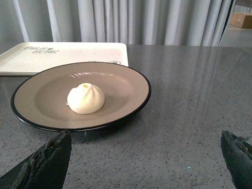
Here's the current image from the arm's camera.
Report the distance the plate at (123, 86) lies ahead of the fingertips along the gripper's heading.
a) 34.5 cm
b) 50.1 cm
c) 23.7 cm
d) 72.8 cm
c
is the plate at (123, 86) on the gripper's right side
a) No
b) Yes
a
